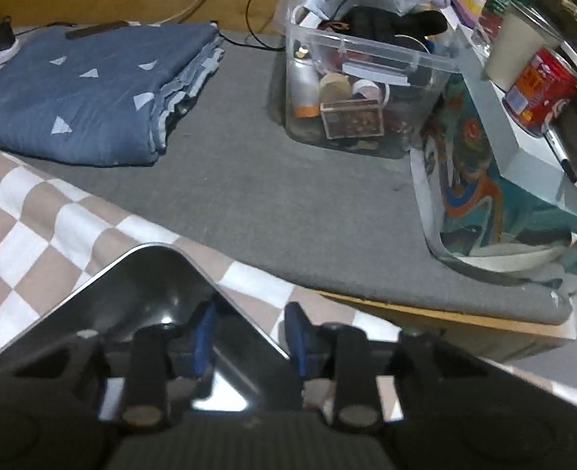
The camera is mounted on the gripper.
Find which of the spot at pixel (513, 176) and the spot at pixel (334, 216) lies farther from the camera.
the spot at pixel (334, 216)

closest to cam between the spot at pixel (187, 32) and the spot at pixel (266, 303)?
the spot at pixel (266, 303)

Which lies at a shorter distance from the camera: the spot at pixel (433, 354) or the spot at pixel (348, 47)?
the spot at pixel (433, 354)

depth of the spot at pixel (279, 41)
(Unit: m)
~0.756 m

